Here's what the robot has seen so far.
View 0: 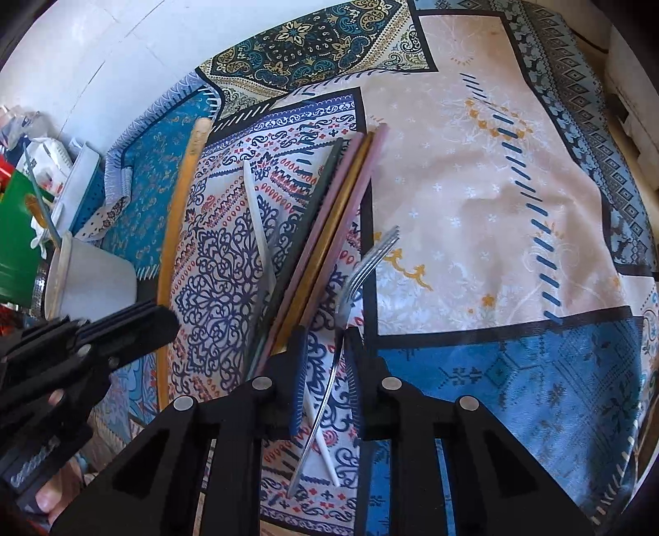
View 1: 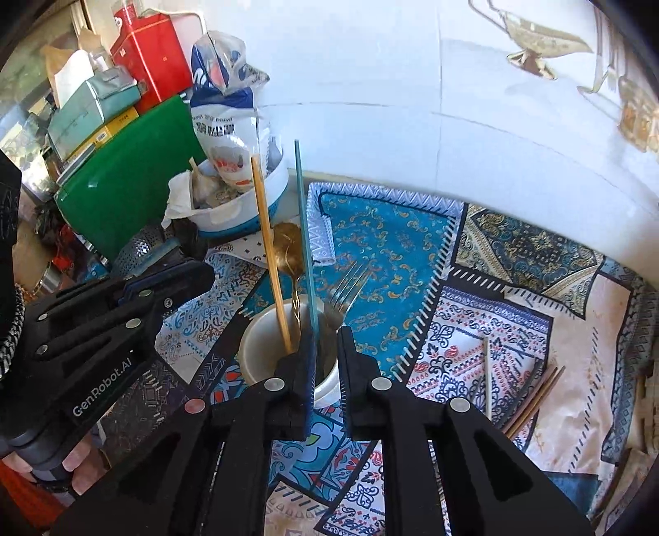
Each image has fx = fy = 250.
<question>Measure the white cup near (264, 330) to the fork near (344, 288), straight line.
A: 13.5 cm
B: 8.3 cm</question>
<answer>A</answer>
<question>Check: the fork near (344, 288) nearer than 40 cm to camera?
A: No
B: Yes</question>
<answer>B</answer>
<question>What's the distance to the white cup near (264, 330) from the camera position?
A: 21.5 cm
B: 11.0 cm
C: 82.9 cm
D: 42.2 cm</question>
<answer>A</answer>
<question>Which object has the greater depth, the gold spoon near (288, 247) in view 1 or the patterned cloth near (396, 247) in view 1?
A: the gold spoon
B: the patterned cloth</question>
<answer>B</answer>
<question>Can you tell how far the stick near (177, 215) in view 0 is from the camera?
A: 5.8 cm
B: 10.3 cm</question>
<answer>B</answer>
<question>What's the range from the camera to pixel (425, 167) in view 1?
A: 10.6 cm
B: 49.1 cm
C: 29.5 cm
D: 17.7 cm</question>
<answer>C</answer>
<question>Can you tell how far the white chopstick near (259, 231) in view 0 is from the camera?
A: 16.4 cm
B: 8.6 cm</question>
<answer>A</answer>
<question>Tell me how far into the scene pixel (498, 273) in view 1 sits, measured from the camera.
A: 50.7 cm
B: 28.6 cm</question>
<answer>B</answer>
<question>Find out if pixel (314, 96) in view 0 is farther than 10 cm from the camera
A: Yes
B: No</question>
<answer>A</answer>
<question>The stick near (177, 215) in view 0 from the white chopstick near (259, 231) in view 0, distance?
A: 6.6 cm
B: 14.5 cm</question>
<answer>A</answer>
